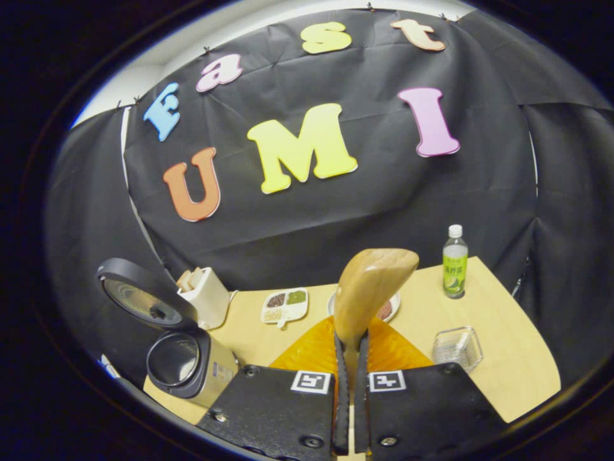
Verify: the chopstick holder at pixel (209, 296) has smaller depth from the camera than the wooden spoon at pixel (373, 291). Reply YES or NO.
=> NO.
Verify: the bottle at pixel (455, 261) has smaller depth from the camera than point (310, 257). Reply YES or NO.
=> YES.
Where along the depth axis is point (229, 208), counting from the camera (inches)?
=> Close to 31.3 inches.
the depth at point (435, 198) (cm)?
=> I'd say 63.5 centimeters.
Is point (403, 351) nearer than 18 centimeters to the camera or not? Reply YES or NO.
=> YES.
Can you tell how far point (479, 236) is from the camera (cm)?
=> The depth is 61.9 centimeters.
